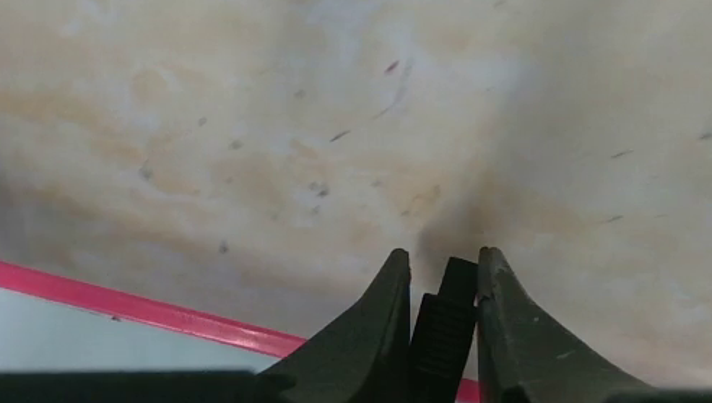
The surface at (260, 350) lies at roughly 17.0 cm from the camera.
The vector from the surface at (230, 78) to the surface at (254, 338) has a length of 6.8 cm.
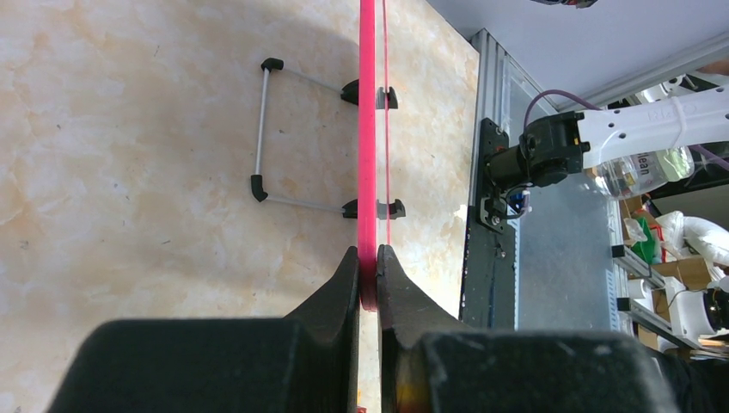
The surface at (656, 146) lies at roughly 46.2 cm from the camera.
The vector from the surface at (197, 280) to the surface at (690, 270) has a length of 267.4 cm.
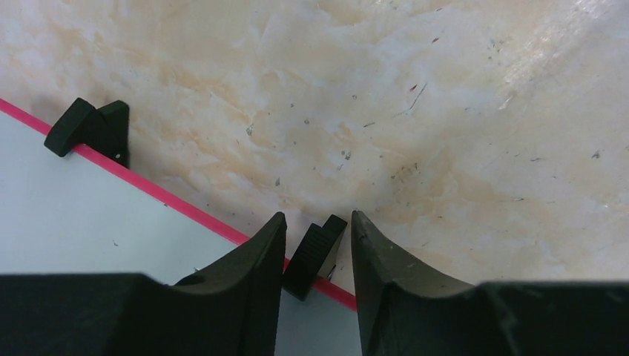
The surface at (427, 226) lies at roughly 14.7 cm from the camera.
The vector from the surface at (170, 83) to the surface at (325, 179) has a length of 9.9 cm.
